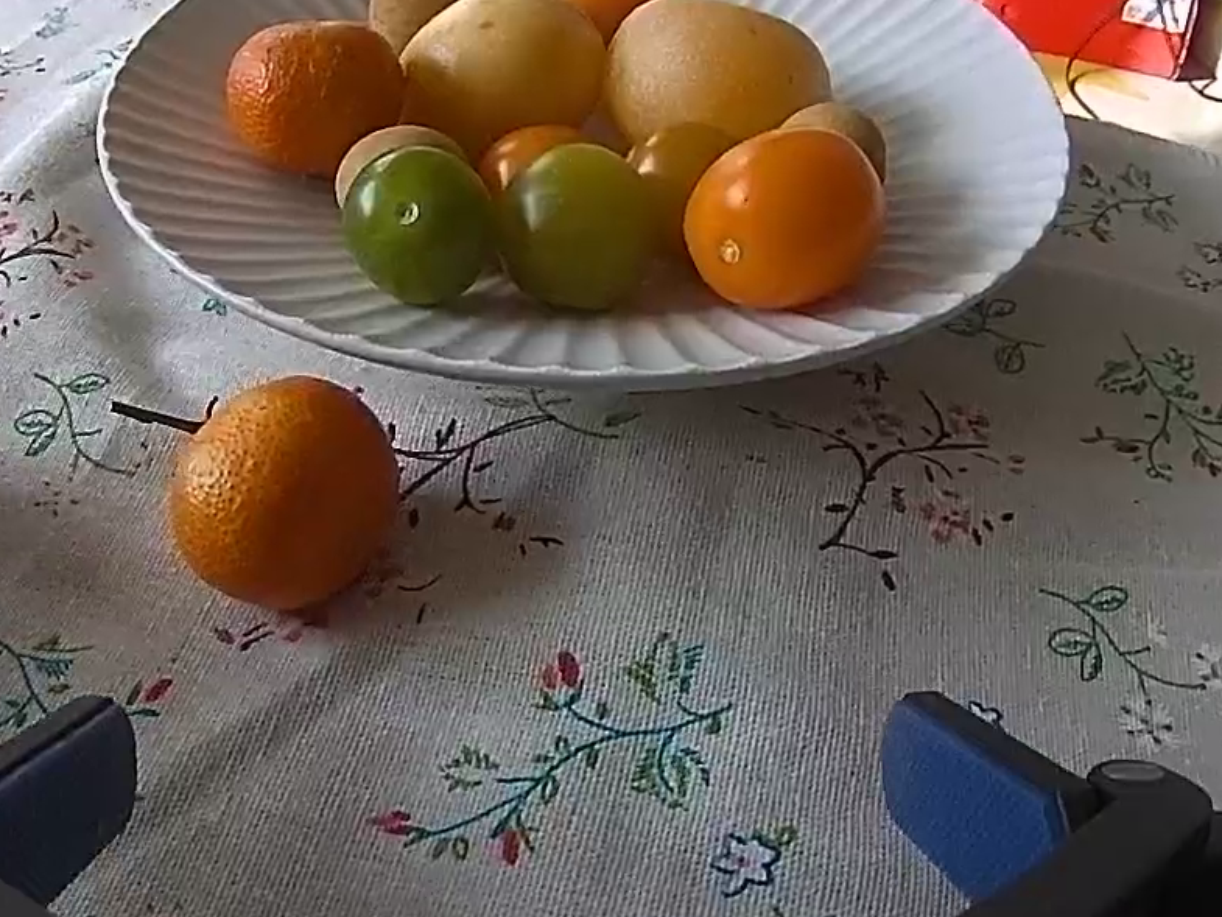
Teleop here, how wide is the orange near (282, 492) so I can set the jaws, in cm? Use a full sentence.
A grasp on the orange near (282, 492) requires a jaw opening of about 3.7 centimetres.

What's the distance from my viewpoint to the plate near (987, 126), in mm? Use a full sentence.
The plate near (987, 126) appears at a camera distance of 231 millimetres.

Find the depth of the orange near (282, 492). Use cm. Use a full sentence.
From the viewpoint of this photo, the orange near (282, 492) is 16.8 centimetres away.

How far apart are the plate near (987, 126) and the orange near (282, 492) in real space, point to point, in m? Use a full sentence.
The Euclidean distance from the plate near (987, 126) to the orange near (282, 492) measures 0.169 metres.

